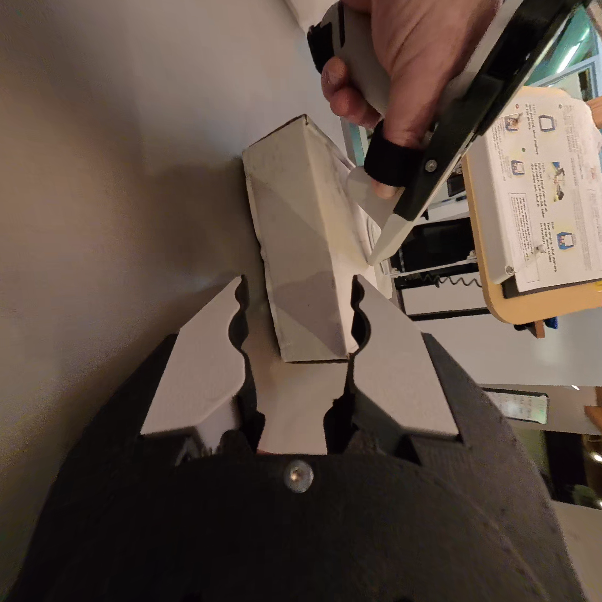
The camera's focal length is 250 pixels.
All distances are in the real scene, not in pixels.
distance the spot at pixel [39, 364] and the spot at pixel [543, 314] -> The spot at pixel [543, 314] lies at a distance from the spot at pixel [39, 364] of about 20.3in.
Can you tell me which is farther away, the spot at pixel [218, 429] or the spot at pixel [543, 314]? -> Checking the spot at pixel [218, 429] against the spot at pixel [543, 314], the farther from the camera turns out to be the spot at pixel [543, 314].
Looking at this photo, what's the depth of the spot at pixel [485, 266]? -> The image puts the spot at pixel [485, 266] at a depth of 13.5in.
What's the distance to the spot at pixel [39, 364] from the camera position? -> In this image, the depth of the spot at pixel [39, 364] is roughly 3.2in.
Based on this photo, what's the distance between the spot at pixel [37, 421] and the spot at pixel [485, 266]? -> As the crow flies, the spot at pixel [37, 421] to the spot at pixel [485, 266] is 17.1in.
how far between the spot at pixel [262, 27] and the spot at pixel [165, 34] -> Measured in 3D, the distance from the spot at pixel [262, 27] to the spot at pixel [165, 34] is 5.8in.
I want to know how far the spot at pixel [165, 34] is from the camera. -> The camera is separated from the spot at pixel [165, 34] by 5.6in.
